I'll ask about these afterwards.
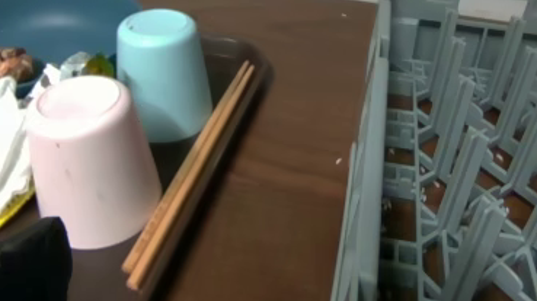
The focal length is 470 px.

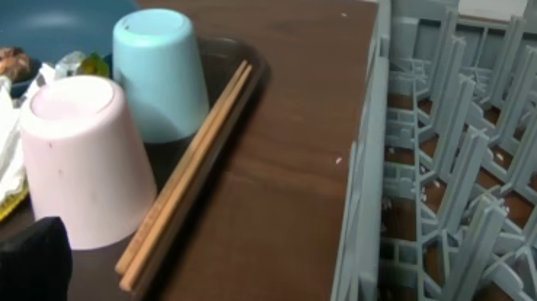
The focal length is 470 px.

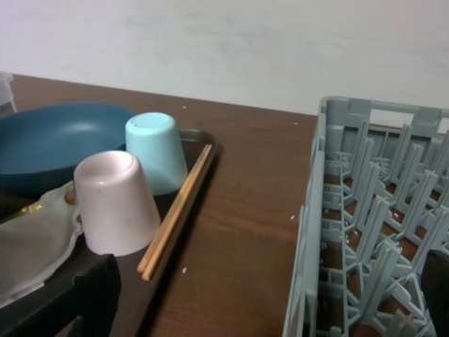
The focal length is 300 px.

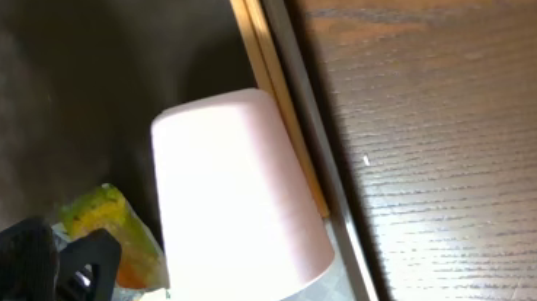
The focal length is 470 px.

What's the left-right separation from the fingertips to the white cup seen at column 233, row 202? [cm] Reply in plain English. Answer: Roughly 2.8 centimetres to the left.
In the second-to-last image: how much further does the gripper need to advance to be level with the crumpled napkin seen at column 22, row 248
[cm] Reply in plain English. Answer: It's 14.6 centimetres.
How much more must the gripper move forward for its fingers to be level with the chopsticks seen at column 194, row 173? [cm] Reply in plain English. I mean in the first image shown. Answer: 19.3 centimetres forward.
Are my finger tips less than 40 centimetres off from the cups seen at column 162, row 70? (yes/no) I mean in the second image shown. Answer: Yes.
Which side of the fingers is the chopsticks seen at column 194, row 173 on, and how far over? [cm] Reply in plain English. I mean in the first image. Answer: 7.4 centimetres to the left, more or less.
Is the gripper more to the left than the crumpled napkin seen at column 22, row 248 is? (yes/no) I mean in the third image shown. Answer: No.
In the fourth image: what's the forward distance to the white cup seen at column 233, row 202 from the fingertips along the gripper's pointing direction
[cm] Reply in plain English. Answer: About 8.3 centimetres along the axis.
